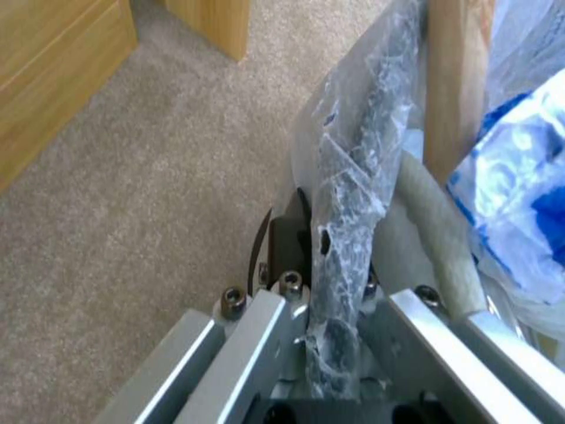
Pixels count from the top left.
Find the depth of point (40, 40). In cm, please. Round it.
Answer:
36 cm
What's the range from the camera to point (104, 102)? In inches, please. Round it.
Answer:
17 in
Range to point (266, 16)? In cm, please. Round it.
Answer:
56 cm
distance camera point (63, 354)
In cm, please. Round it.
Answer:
33 cm
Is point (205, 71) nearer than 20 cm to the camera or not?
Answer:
no
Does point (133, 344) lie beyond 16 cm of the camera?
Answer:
yes
